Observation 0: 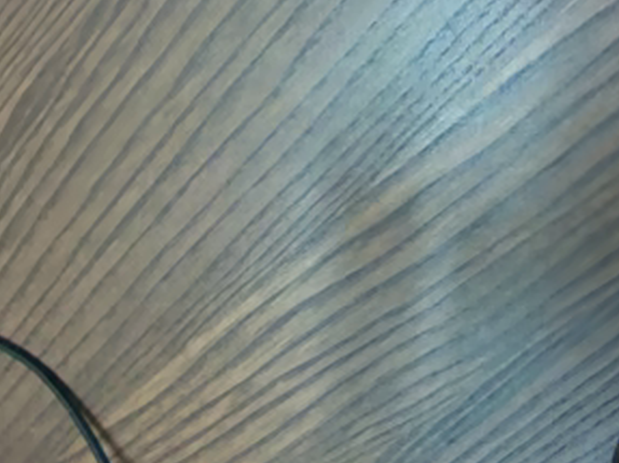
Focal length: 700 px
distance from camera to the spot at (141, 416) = 0.282 meters.
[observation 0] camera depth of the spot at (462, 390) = 0.241 meters.
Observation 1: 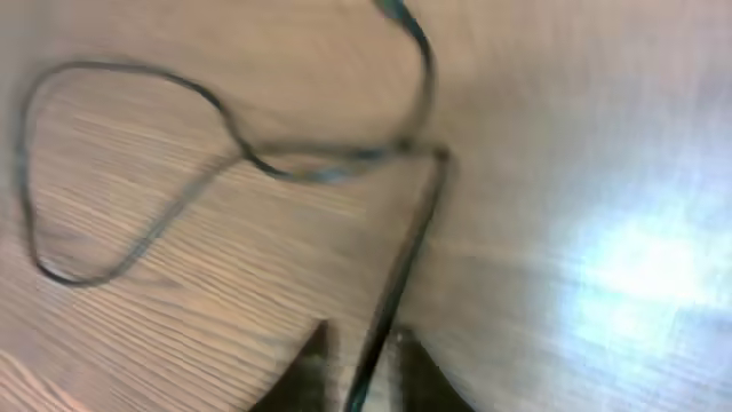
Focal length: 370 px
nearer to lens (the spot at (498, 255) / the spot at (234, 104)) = The spot at (498, 255).
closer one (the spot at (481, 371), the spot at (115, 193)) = The spot at (481, 371).
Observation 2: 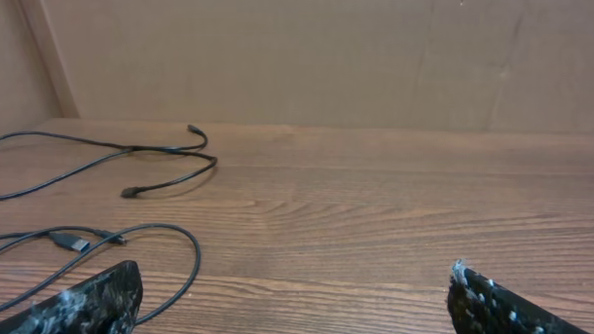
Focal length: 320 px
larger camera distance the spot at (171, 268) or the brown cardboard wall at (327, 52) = The brown cardboard wall at (327, 52).
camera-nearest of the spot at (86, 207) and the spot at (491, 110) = The spot at (86, 207).
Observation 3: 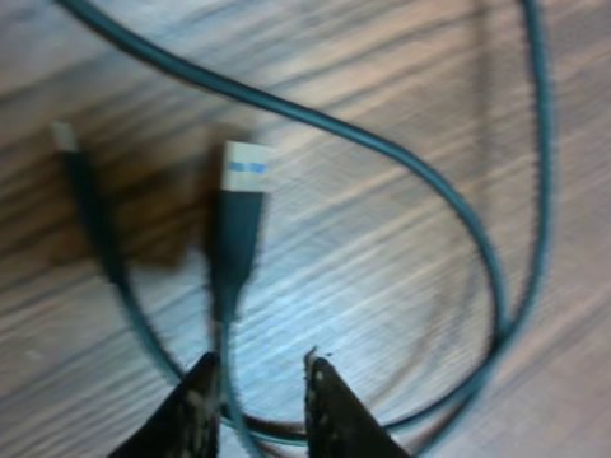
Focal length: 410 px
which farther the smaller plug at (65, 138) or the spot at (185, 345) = The spot at (185, 345).
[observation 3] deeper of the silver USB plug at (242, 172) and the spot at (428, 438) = The spot at (428, 438).
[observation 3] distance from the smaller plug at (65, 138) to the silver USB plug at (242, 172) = 0.044 meters.
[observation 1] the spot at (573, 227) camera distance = 0.177 meters.
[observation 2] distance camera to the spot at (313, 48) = 0.560 meters.
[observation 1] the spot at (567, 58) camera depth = 0.183 meters.
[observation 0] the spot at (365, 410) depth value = 0.253 meters.
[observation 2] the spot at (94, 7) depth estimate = 0.556 meters.
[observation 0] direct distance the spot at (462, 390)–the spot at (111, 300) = 0.139 meters.
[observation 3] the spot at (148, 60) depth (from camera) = 0.097 meters.
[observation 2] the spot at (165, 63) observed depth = 0.593 meters.
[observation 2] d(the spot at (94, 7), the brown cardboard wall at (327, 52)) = 0.417 meters.
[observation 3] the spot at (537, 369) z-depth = 0.180 meters.
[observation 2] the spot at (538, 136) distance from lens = 0.578 meters.
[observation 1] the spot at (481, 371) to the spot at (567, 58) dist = 0.162 meters.
